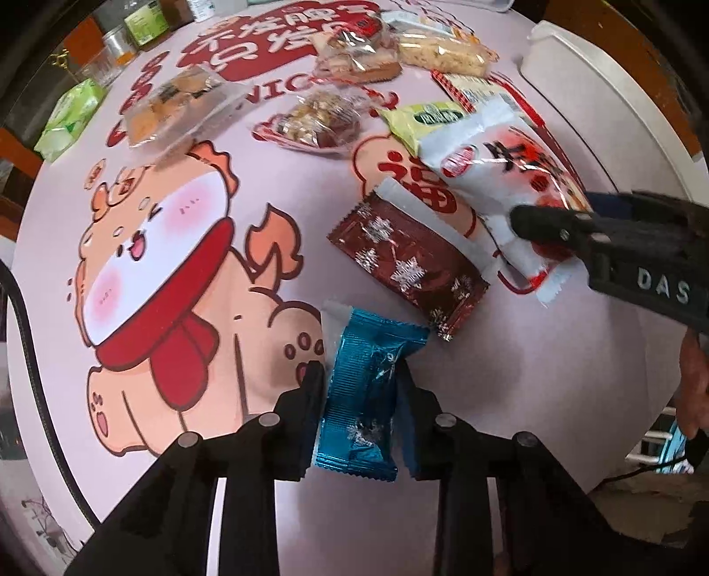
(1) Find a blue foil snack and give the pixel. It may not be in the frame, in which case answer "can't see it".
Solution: column 364, row 395
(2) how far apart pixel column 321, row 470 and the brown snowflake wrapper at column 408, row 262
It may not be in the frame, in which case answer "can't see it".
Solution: About 11.4 cm, straight-line.
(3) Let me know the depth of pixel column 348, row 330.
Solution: 10.8 cm, roughly.
